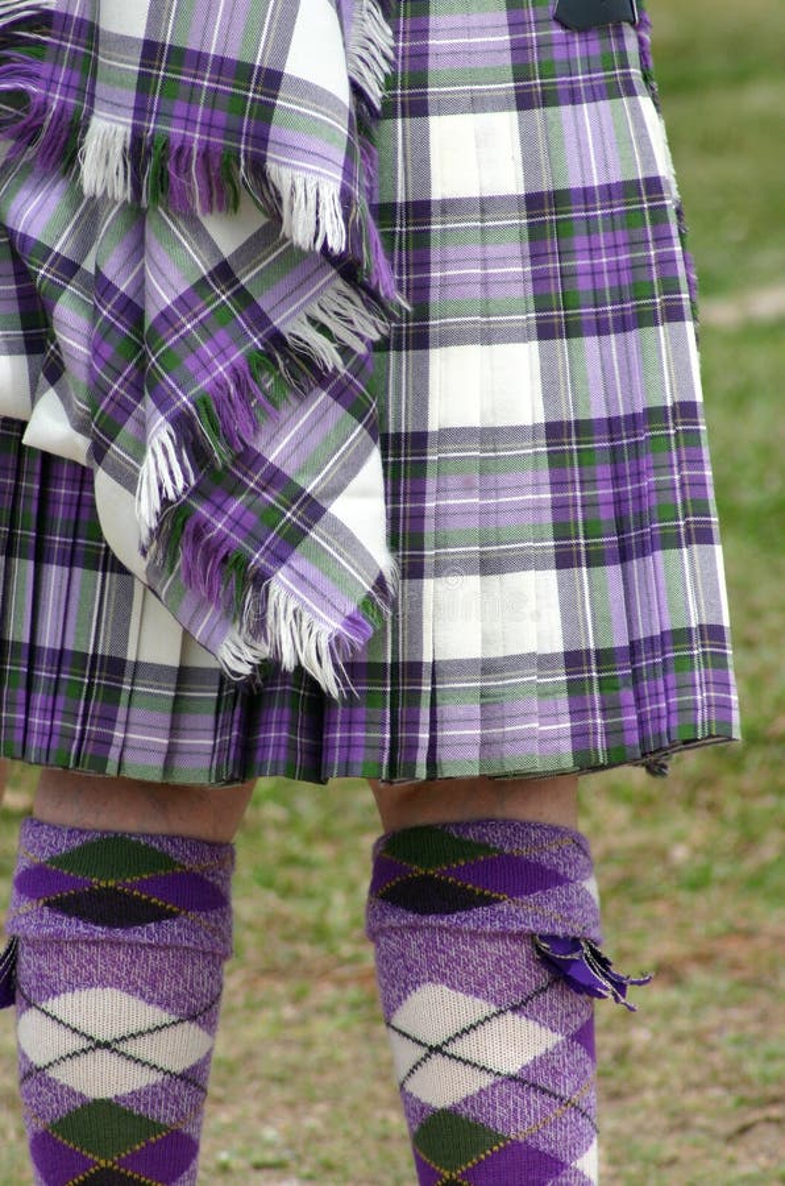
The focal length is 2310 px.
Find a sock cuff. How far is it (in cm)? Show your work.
Pixel: (485, 880)
Endpoints: (372, 878), (595, 883)
Apparent span = √((595 - 372)² + (883 - 878)²) = 223 px
True span ≈ 12.0 cm
Distance from the camera = focal length · true span / apparent span = 2310 · 12.0 / 223 = 124.3 cm
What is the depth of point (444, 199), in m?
1.204
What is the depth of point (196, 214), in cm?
114.5
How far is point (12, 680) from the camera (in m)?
1.239
